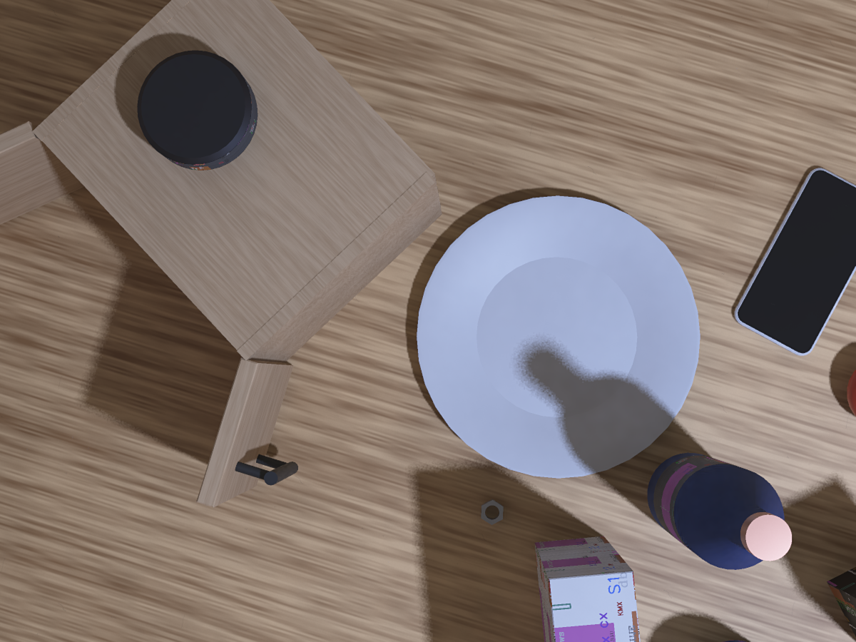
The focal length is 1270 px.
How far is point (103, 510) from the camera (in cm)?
114.9
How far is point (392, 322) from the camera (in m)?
1.148
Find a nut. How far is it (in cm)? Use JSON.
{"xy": [489, 519], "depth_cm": 112.7}
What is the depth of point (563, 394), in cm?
113.5
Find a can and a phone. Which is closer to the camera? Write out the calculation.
Can: pixel (197, 110), depth ≈ 93.2 cm
Phone: pixel (804, 266), depth ≈ 112.9 cm
Compare the depths: 93.2 < 112.9
Closer: can
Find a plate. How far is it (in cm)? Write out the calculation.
Pixel: (558, 337)
Edge pixels: (458, 237), (658, 436)
Apparent size = √((658 - 458)² + (436 - 237)²) = 282 px
True size ≈ 24.8 cm
Depth = focal length · true size / apparent size = 1270 · 24.8 / 282 = 111.7 cm
